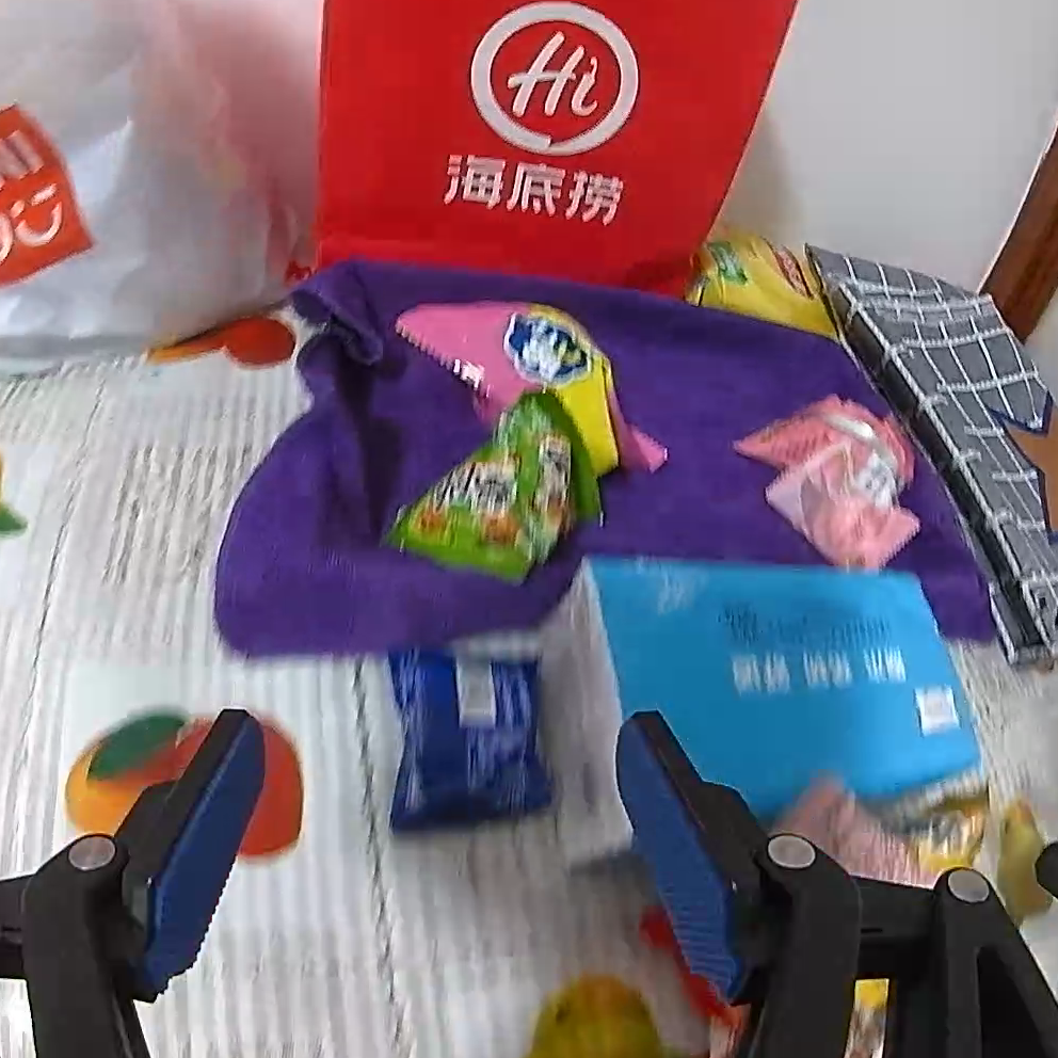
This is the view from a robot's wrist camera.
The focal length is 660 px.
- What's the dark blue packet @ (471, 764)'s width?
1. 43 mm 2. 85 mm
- 1
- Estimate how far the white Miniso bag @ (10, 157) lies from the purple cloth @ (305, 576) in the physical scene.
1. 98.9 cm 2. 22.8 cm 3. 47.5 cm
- 2
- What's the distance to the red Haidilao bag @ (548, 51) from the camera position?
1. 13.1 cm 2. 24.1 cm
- 2
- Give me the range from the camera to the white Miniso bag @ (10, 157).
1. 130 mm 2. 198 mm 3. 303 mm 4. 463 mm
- 2
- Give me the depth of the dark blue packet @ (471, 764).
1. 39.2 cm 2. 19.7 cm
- 2
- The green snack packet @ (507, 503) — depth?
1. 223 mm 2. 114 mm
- 1
